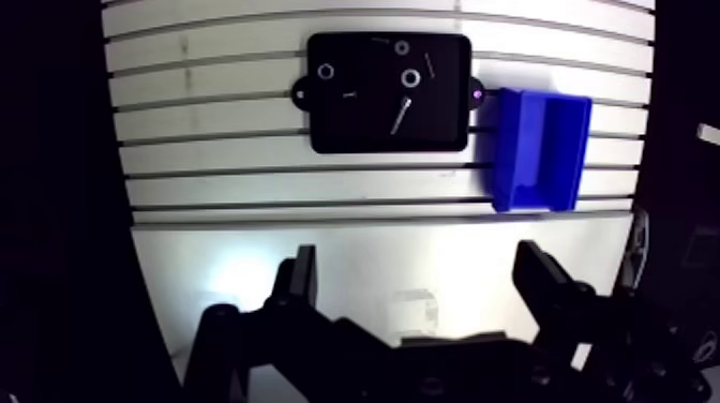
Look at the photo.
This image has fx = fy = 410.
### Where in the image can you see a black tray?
(354, 122)

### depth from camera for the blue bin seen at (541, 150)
Looks like 525 millimetres.

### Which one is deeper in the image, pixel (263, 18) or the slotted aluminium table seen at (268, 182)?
It would be the slotted aluminium table seen at (268, 182).

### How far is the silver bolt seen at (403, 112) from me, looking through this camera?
Somewhere near 498 millimetres.

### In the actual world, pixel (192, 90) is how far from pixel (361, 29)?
Straight line: 229 millimetres.

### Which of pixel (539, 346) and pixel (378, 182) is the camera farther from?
Probably pixel (378, 182).

